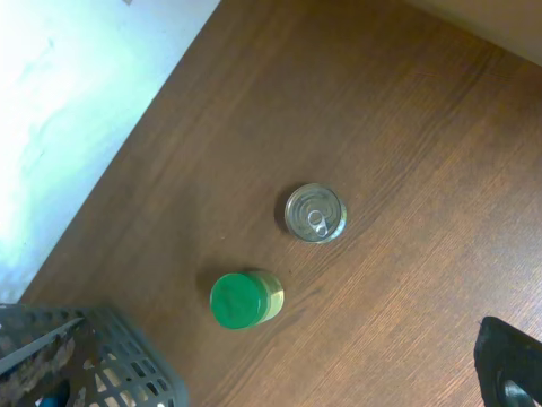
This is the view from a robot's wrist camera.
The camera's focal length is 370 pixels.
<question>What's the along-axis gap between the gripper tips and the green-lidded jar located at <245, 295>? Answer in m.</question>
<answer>0.268 metres</answer>
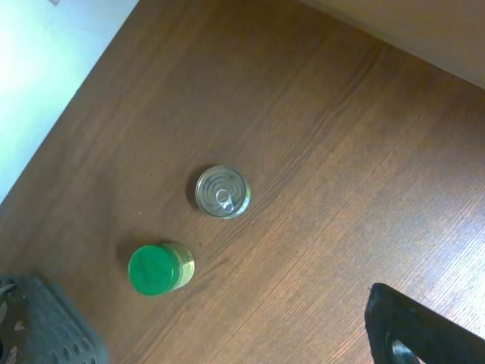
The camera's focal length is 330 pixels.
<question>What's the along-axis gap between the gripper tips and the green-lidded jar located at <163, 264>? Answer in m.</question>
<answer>0.267 metres</answer>
